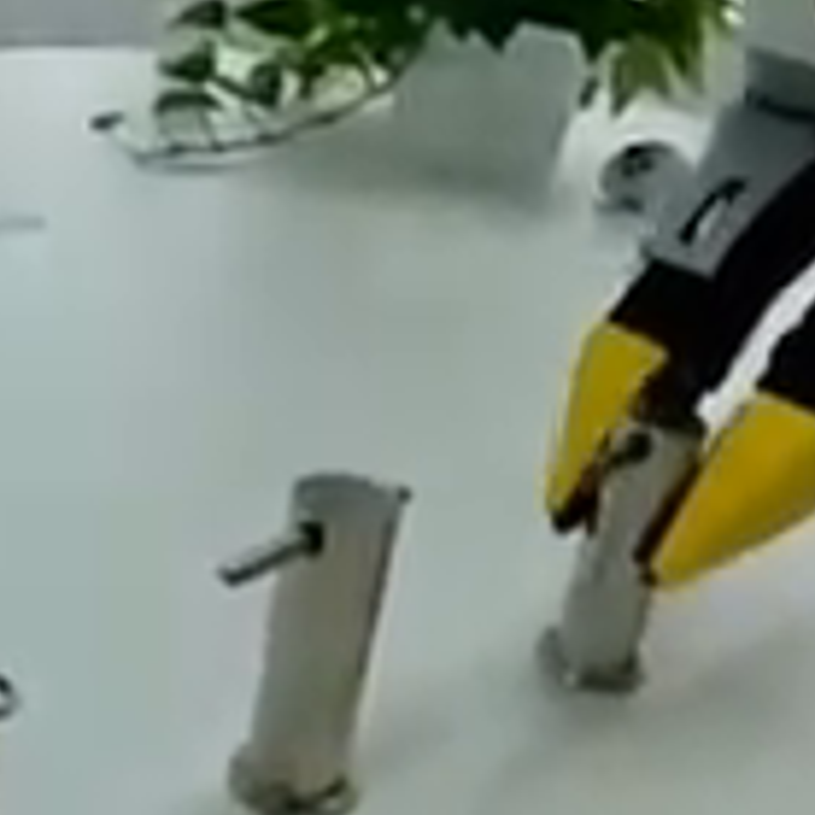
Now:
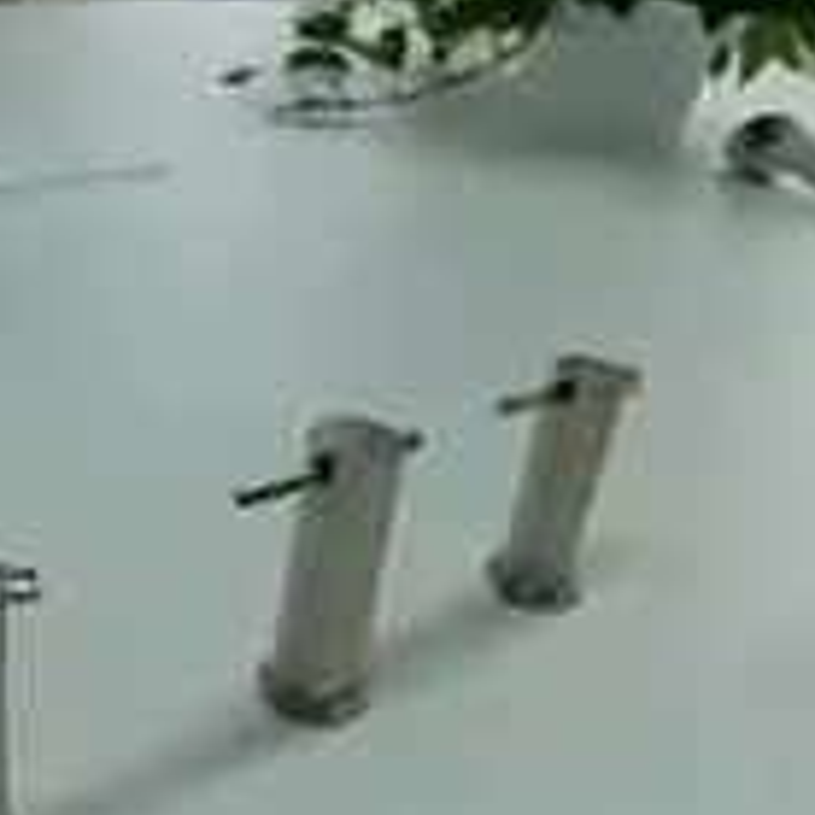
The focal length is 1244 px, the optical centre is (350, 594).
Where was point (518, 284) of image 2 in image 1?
[414, 326]
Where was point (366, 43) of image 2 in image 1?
[237, 82]
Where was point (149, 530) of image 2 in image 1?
[87, 614]
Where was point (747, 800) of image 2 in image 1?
out of view
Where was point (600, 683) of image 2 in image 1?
[591, 751]
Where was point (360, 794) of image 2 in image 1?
out of view
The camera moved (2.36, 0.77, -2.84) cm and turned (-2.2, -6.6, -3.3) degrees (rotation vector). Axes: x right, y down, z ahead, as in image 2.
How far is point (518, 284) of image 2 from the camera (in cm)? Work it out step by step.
Match in image 1: (414, 326)
Lens distortion: too large to triangulate
Estimated depth ≈ 56.2 cm
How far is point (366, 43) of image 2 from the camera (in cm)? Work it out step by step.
Match in image 1: (237, 82)
Lens distortion: too large to triangulate
Estimated depth ≈ 76.9 cm
